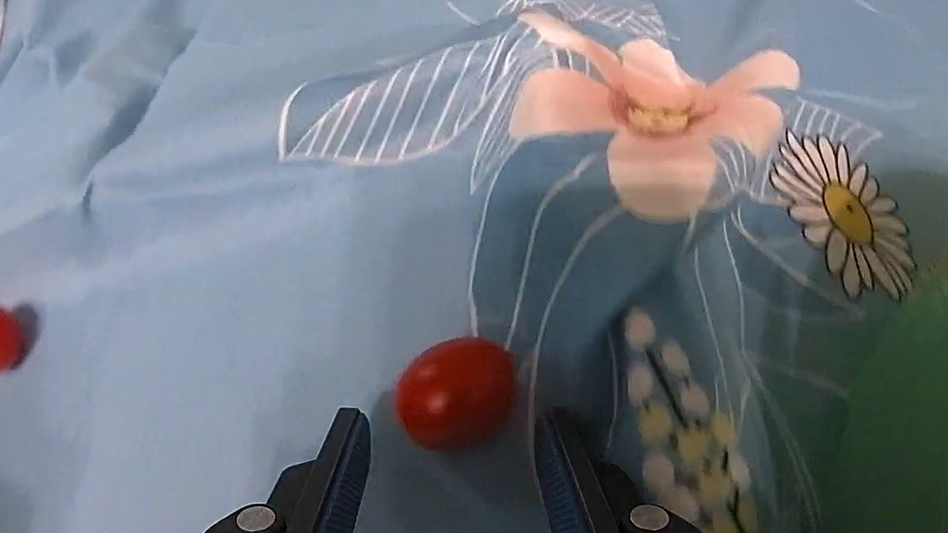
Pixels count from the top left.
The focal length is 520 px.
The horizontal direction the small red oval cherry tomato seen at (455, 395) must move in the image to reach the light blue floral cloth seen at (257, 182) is left.
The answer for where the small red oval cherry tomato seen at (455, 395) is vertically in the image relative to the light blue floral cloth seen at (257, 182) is down.
